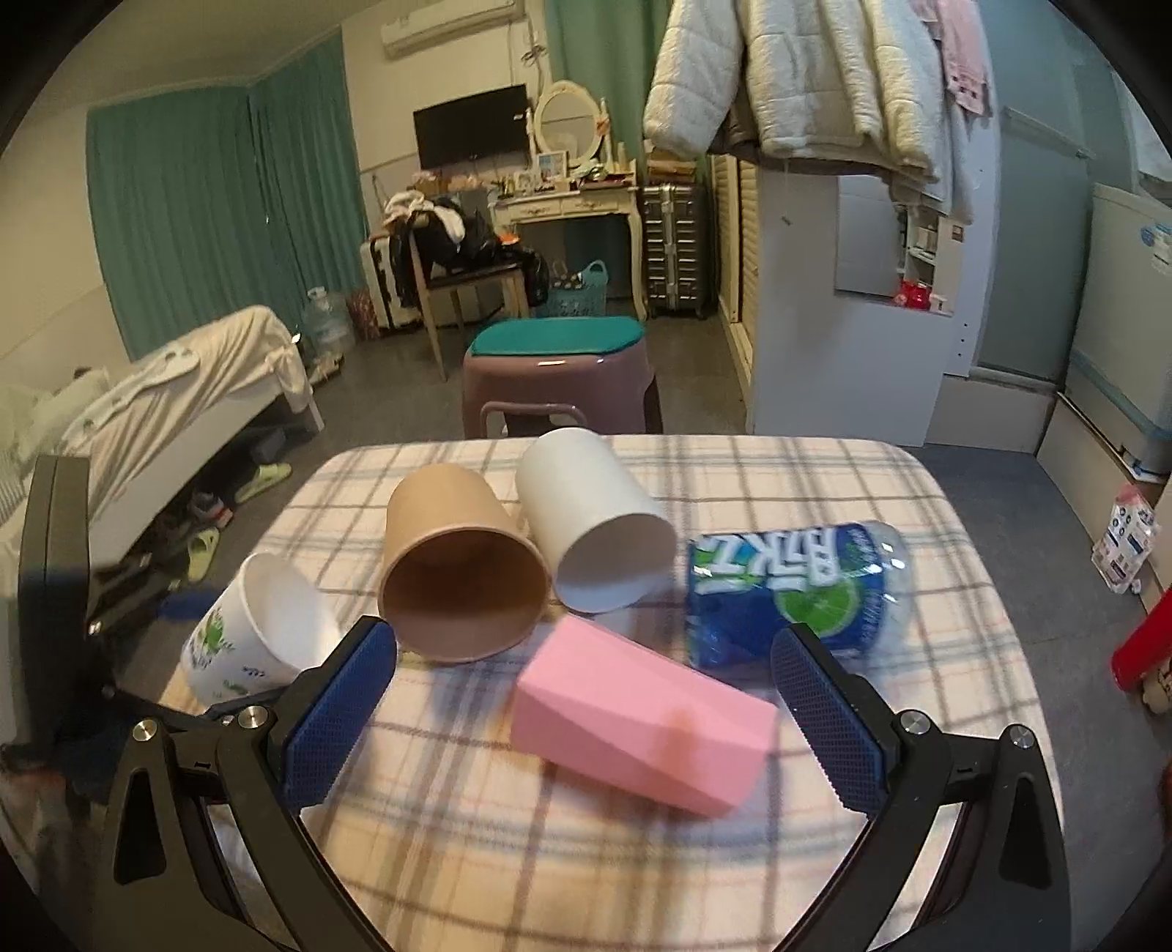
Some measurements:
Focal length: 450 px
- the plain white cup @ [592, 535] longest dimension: 12 centimetres
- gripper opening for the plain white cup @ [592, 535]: 6 centimetres
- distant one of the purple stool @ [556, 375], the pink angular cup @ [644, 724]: the purple stool
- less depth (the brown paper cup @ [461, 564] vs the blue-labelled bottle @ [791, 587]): the blue-labelled bottle
